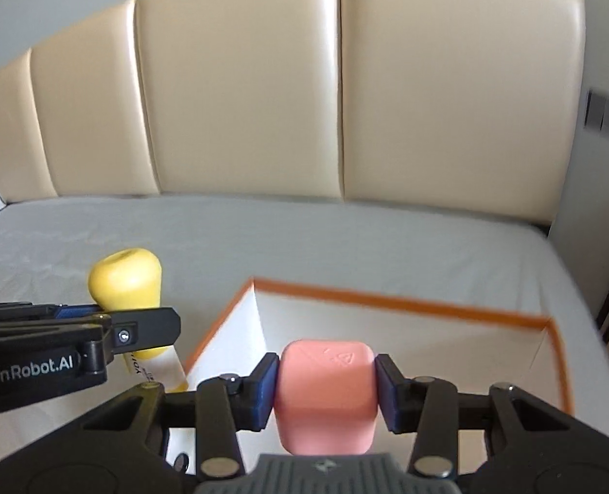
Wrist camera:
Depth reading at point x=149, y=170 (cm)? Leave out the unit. 85
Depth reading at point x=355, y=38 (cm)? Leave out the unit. 58
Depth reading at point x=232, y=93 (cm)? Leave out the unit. 70
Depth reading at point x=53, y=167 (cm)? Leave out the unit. 93
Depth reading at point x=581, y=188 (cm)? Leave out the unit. 65
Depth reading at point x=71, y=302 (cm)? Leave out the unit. 54
